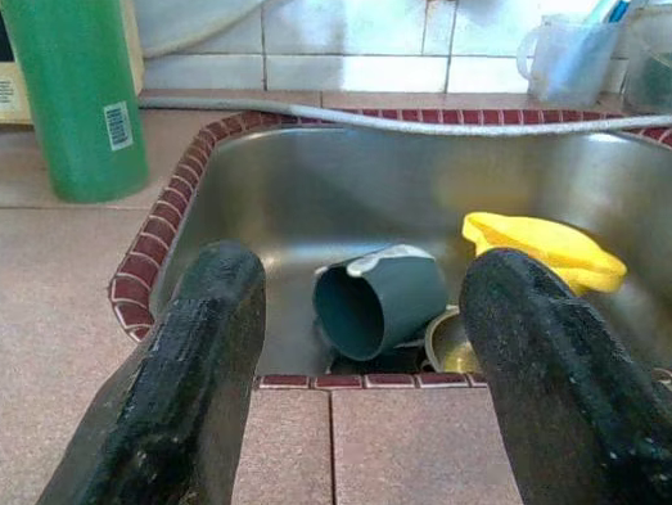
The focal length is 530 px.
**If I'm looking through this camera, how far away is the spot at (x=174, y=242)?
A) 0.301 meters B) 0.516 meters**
A)

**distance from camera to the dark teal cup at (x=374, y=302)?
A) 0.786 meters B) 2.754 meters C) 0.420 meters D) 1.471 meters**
C)

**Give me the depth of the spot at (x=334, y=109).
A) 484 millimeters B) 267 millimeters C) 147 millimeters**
A)

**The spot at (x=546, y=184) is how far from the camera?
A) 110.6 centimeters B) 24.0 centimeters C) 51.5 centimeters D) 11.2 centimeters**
C)

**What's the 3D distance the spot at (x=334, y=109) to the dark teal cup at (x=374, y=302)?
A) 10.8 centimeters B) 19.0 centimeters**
B)

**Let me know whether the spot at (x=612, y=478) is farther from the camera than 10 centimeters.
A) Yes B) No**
B)

